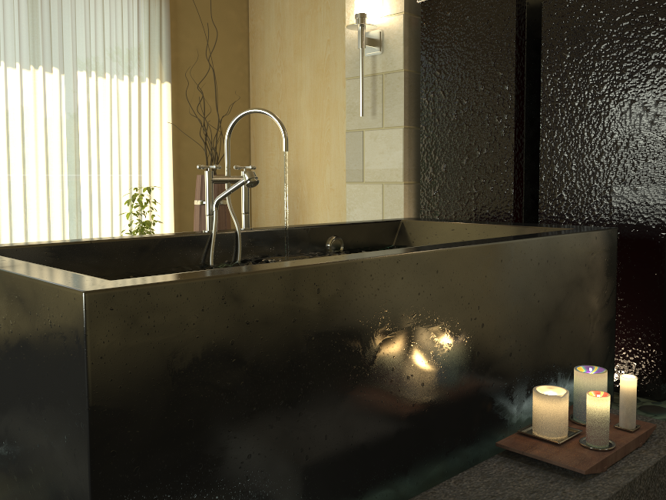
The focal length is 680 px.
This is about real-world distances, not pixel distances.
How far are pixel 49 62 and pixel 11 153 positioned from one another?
1.99ft

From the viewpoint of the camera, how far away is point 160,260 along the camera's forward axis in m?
2.37

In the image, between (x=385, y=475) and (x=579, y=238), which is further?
(x=579, y=238)

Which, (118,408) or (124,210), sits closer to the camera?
(118,408)

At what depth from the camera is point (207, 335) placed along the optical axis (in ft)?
4.50

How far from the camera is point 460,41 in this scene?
3.44 metres

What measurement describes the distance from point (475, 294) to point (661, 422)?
2.31 feet

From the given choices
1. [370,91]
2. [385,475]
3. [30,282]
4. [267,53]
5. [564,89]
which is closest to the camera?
[30,282]

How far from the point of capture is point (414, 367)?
72.1 inches

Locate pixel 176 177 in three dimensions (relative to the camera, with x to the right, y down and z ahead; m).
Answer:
(-1.12, -0.52, 4.89)

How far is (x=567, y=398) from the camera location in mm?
1851

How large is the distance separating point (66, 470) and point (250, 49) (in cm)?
438

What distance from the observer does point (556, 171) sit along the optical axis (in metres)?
3.11

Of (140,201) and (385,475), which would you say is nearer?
(385,475)

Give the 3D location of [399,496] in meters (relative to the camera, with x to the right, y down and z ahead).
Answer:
(0.18, 0.65, 1.82)

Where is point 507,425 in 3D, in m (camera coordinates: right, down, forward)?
(0.56, 0.56, 2.17)

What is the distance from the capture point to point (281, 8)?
4916 mm

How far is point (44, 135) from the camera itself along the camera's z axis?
4.21 m

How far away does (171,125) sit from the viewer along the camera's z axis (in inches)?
188

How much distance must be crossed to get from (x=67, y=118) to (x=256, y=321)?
11.0ft

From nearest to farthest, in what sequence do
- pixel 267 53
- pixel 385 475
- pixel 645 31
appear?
pixel 385 475, pixel 645 31, pixel 267 53

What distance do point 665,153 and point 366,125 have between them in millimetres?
1706

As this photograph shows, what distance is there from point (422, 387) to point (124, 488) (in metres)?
0.86
